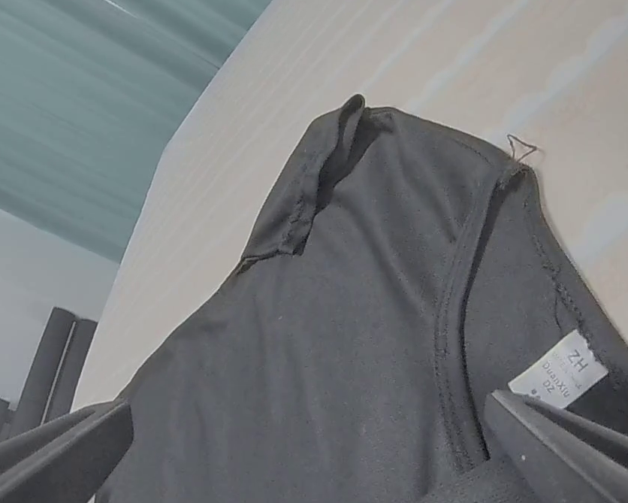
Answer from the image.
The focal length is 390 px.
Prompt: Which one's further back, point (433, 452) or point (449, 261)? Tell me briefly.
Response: Farther: point (449, 261)

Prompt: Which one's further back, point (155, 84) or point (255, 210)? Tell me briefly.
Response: Farther: point (155, 84)

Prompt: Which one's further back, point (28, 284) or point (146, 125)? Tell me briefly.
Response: Farther: point (28, 284)

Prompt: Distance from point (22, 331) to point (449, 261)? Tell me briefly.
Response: Just about 8.5 feet.

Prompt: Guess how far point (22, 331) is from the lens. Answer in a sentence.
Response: Its depth is about 6.5 feet.

